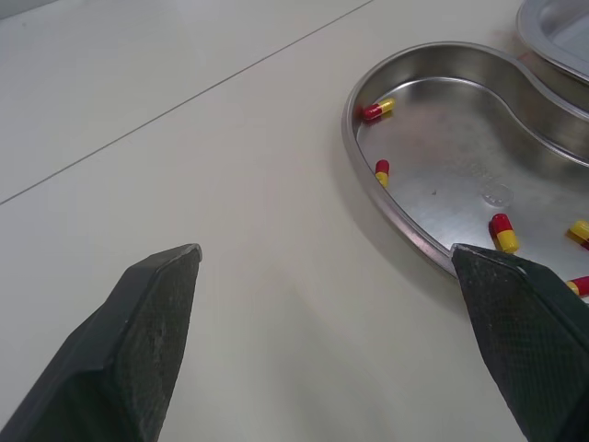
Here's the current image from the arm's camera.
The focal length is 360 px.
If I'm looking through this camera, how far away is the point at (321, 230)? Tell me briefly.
20.0 cm, roughly.
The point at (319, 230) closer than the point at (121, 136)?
Yes
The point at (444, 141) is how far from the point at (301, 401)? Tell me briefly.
Straight line: 16.5 cm.
